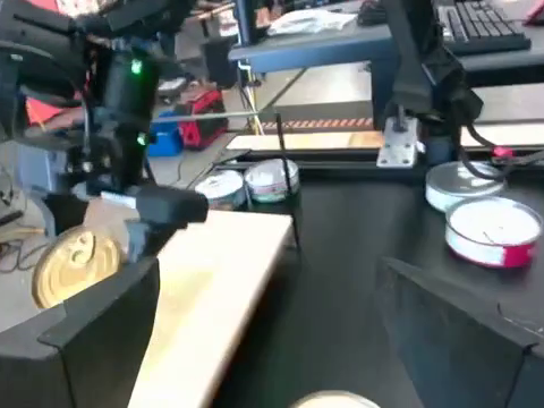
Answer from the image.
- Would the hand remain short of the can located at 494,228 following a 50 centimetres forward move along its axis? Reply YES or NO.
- NO
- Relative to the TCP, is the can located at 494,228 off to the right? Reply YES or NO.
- YES
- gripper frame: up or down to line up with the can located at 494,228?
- down
